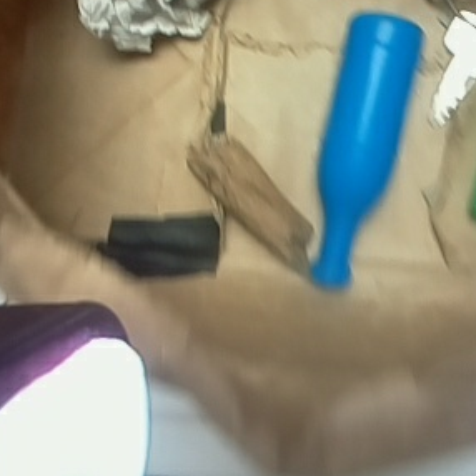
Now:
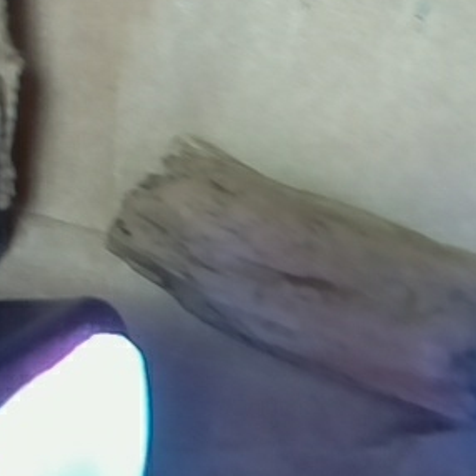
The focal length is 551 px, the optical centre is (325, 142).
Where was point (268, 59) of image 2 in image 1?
[305, 179]
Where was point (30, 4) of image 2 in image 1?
[215, 172]
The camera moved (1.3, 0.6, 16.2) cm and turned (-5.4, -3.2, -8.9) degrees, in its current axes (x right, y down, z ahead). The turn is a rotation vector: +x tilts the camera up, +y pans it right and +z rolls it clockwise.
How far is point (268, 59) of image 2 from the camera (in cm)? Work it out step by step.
Match in image 1: (305, 179)
Lens distortion: small
Without the rotation = (305, 179) rotated by (5.4, 3.2, 8.9) degrees = (334, 126)
Shift in y = 126 - 59 = 67 px
Pixels from centre = 126 - 142 = -16 px
Depth = (focal length * move down - pixels from centre * move ahead) / shift = (551 * 0.6 - (-16) * 16.2) / 67 = (330.6 - (-259.2)) / 67 = 589.8 / 67 = 8.8 cm
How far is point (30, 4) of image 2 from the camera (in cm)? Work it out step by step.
Match in image 1: (215, 172)
Lens distortion: too large to triangulate
Depth ≈ 8.8 cm
